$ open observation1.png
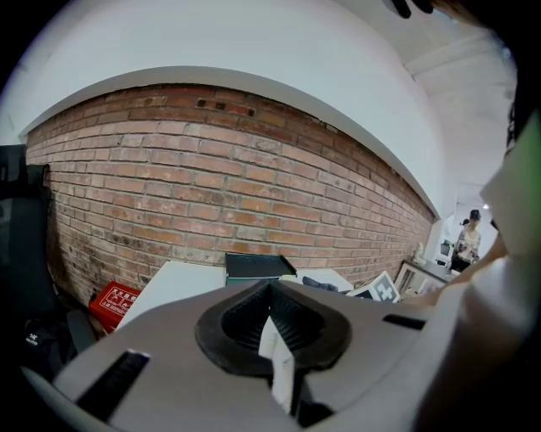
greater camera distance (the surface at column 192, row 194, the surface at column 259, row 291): the surface at column 192, row 194
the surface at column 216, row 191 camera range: 438 millimetres
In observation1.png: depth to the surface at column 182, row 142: 372 millimetres
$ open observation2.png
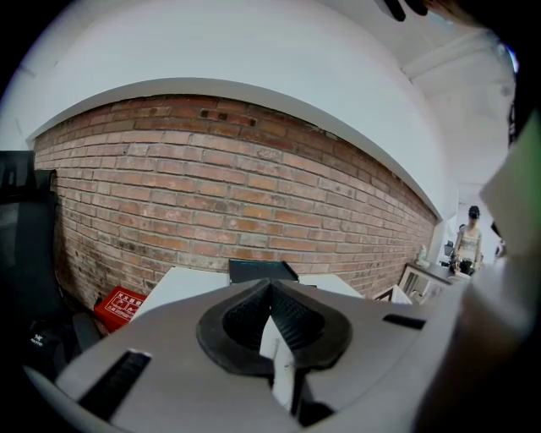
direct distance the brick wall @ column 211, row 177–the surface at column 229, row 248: 283 millimetres
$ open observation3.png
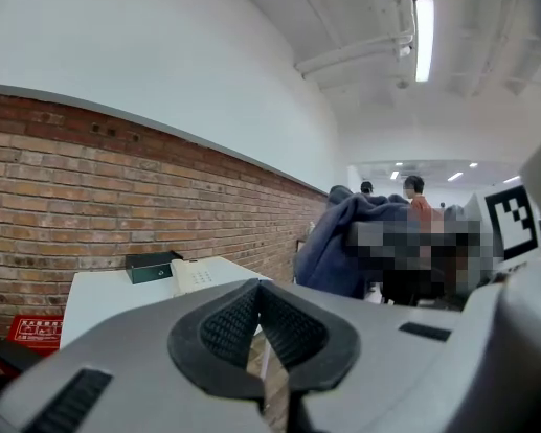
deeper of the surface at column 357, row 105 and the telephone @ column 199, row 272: the surface at column 357, row 105
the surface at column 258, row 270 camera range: 1382 millimetres
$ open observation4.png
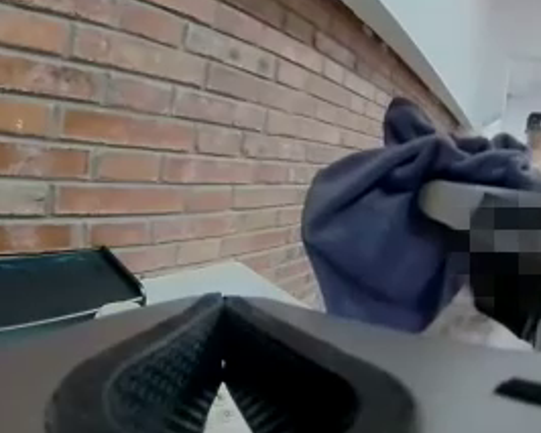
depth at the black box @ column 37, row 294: 324 millimetres
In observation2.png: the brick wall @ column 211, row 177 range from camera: 438 millimetres
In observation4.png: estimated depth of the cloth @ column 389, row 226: 194 millimetres
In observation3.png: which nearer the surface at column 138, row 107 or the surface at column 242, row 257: the surface at column 138, row 107
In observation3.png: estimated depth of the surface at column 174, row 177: 729 millimetres
